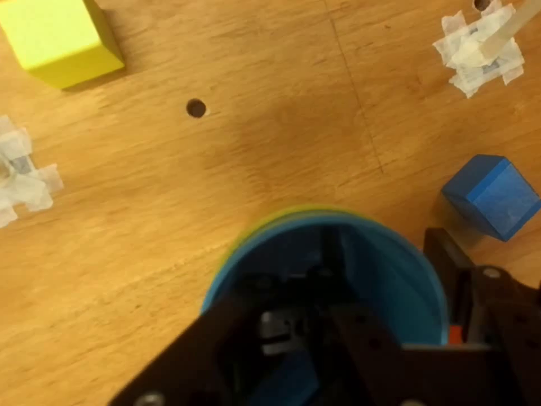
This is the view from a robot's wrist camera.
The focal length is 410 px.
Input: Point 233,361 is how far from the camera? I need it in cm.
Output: about 9.6 centimetres
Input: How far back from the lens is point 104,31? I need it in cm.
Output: about 19.0 centimetres
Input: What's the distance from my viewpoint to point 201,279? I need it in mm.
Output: about 227 millimetres
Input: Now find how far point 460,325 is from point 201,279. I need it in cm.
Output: about 13.7 centimetres
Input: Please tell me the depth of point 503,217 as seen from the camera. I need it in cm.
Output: about 19.8 centimetres
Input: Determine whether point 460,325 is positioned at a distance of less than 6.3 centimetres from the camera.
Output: no
